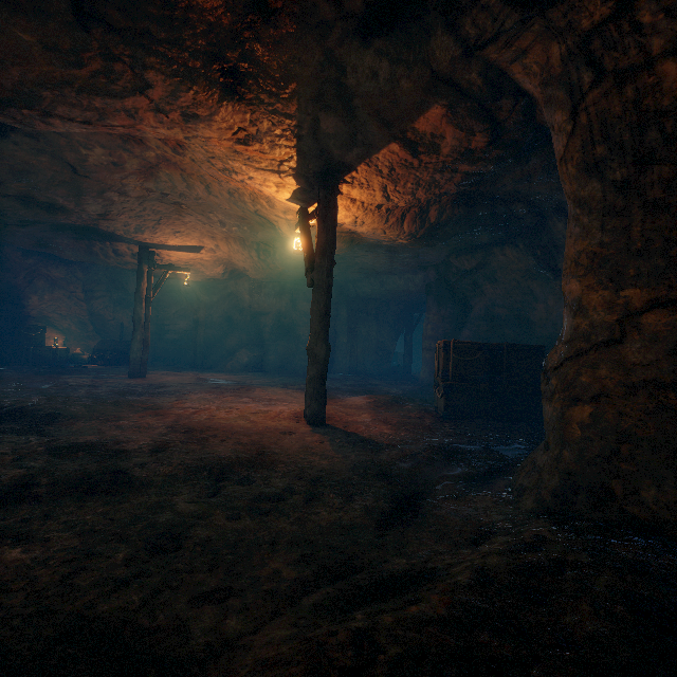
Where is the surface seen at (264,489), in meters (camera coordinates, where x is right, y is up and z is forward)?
(-0.71, -1.46, 3.28)

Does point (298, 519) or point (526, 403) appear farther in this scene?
point (526, 403)

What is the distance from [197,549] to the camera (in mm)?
2268

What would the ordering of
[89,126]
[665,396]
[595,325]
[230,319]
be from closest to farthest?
[665,396] → [595,325] → [89,126] → [230,319]

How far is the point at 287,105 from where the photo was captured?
4.95 metres

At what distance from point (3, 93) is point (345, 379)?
13350 millimetres

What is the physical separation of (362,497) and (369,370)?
56.2 ft

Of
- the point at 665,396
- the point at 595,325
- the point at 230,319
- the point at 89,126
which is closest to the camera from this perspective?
the point at 665,396

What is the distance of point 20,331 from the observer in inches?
555

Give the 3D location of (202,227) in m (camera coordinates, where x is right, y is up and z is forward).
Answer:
(-4.66, 3.79, 11.60)

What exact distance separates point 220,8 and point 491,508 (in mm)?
5809

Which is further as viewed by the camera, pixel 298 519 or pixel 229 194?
pixel 229 194

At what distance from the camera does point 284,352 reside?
18.8 meters

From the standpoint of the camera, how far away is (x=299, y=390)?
9.84 m

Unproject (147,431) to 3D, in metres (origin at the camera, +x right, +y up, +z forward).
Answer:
(-2.87, -1.39, 5.09)

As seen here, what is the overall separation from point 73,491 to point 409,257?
485 inches

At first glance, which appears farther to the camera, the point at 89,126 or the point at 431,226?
the point at 431,226

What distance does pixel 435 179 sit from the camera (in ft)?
21.4

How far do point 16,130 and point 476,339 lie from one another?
13.6 meters

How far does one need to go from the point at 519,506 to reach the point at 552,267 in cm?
854

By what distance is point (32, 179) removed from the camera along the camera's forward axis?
25.3 feet

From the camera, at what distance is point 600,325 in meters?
3.11

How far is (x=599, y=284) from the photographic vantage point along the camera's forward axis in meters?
3.22
